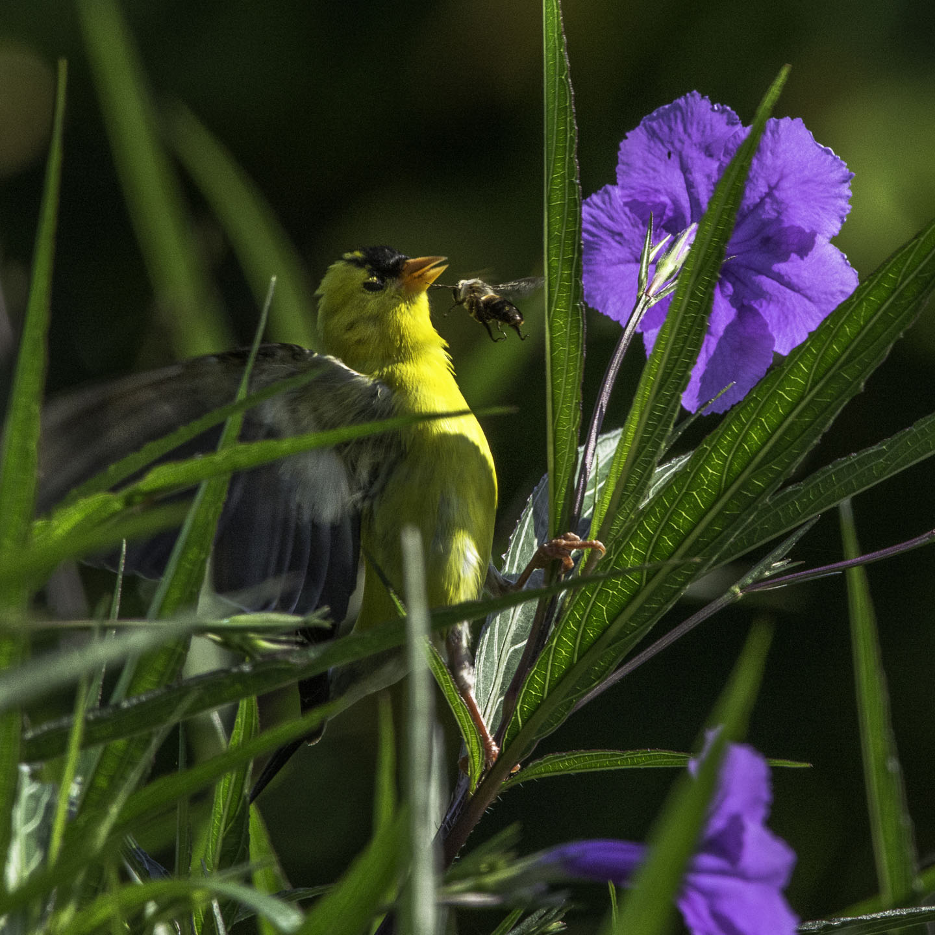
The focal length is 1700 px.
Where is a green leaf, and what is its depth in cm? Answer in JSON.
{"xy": [220, 680], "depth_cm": 33.3}
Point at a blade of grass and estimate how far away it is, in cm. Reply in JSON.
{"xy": [878, 737], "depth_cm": 33.6}
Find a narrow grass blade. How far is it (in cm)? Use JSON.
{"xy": [676, 341], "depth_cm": 37.9}
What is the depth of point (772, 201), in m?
0.457
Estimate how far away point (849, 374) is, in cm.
36.4
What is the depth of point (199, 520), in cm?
35.4
